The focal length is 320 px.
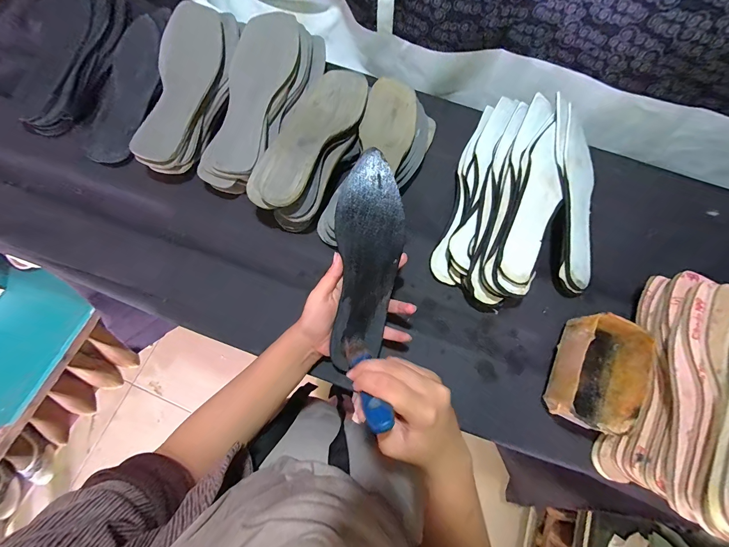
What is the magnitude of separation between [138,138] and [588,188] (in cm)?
63.0

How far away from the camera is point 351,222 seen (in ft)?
1.172

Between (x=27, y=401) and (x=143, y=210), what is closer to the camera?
(x=143, y=210)

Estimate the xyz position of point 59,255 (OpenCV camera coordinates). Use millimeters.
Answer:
(-443, -26, 459)

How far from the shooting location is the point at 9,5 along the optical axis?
536mm

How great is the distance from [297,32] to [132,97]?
26.1 cm

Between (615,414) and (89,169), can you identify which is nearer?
(615,414)

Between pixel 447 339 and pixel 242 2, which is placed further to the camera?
pixel 242 2

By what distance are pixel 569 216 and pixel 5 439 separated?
3.648ft

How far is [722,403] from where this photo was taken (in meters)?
0.306

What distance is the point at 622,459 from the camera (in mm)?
361

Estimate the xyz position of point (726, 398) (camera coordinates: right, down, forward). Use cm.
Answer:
(35.0, 12.1, 30.5)

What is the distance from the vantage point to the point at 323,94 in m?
0.454

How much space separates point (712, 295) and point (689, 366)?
0.083 meters

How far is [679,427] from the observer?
1.079 feet

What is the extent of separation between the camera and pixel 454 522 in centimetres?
26.8

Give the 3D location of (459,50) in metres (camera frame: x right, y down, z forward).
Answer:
(0.177, -0.417, 0.592)

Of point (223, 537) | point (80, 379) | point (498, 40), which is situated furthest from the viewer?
point (80, 379)

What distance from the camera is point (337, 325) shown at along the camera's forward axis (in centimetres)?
37.0

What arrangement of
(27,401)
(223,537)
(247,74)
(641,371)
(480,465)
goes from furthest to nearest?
(480,465), (27,401), (247,74), (641,371), (223,537)

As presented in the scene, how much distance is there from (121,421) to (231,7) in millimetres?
1435

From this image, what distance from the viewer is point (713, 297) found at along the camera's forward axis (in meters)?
0.345

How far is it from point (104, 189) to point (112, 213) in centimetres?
3.6
